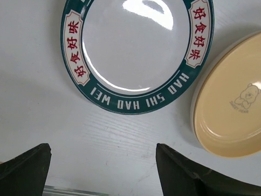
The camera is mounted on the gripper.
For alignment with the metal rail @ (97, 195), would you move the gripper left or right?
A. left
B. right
A
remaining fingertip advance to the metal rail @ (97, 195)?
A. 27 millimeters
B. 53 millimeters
B
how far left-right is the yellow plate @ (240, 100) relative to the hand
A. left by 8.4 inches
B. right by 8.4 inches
B
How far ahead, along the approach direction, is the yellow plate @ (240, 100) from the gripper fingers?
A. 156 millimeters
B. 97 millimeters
A
